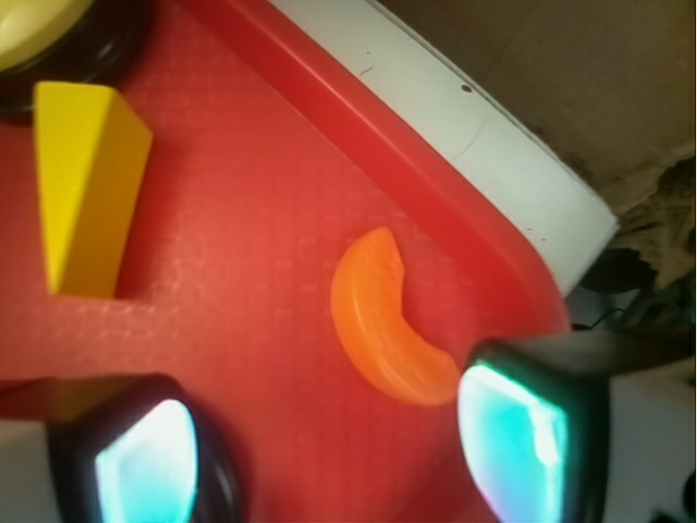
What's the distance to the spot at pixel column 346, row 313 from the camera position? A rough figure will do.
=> Approximately 11 cm
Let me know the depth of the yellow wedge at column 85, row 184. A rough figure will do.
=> Approximately 10 cm
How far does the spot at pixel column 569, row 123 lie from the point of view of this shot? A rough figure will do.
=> Approximately 14 cm
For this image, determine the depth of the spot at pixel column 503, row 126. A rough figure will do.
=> Approximately 14 cm
